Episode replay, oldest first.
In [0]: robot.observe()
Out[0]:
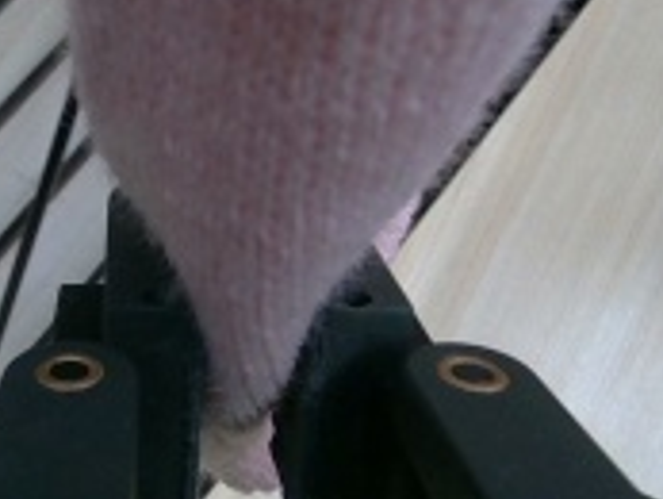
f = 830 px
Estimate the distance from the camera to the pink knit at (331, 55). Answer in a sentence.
Measured from the camera, the pink knit at (331, 55) is 2.4 inches away.
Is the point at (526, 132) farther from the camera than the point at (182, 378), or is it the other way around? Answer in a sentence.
As for the point at (526, 132) and the point at (182, 378), the farther away is the point at (526, 132).
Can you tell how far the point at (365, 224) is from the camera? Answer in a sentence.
From the viewpoint of this photo, the point at (365, 224) is 2.9 inches away.
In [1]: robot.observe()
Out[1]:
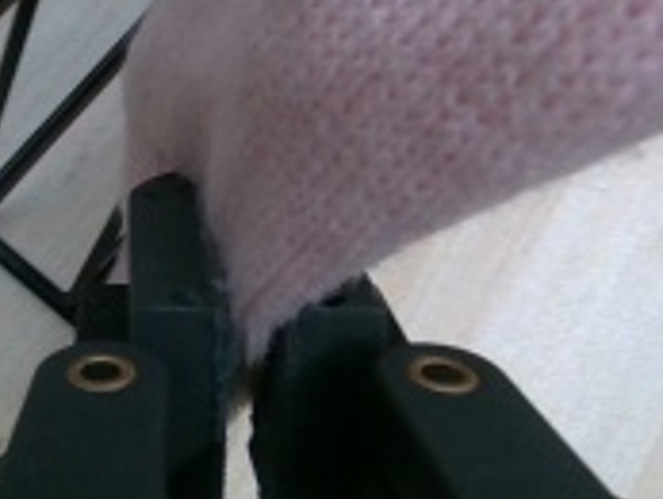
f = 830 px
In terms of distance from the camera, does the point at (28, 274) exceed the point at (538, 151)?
Yes
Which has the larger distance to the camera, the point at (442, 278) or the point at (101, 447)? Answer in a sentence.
Looking at the point at (442, 278) and the point at (101, 447), the one further back is the point at (442, 278).
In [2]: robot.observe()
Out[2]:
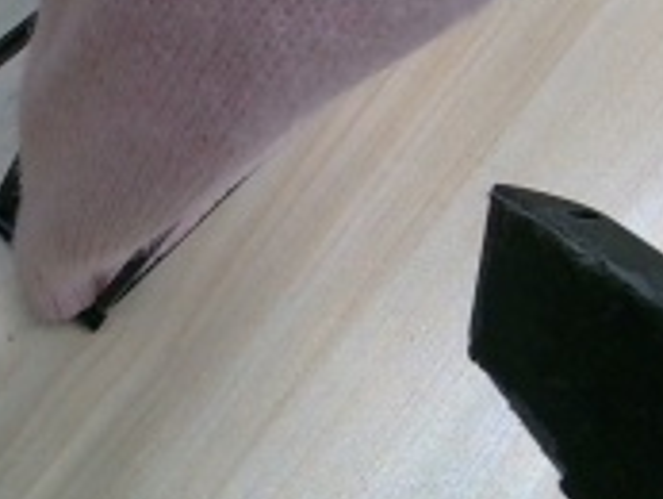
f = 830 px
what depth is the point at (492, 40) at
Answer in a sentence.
The depth of the point at (492, 40) is 9.4 inches.
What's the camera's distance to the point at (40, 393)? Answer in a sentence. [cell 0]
The distance between the lens and the point at (40, 393) is 2.7 inches.
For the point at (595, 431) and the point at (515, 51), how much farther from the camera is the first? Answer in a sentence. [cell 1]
The range offset of the point at (595, 431) beyond the point at (515, 51) is 5.7 inches.
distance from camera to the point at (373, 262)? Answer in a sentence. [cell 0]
Relative to the camera, the point at (373, 262) sits at a depth of 3.8 inches.
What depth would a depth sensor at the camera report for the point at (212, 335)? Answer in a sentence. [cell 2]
Measured from the camera, the point at (212, 335) is 7.6 inches away.
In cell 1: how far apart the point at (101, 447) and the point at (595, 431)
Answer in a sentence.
A straight line from the point at (101, 447) to the point at (595, 431) would be 6.6 inches long.
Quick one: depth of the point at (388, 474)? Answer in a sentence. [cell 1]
The camera sees the point at (388, 474) at a depth of 3.0 inches.
